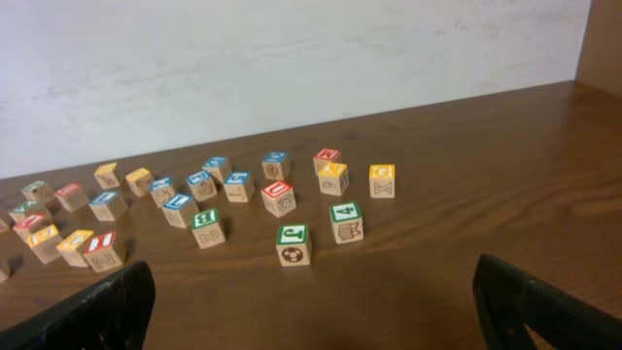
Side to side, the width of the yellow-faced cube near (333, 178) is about 0.038m.
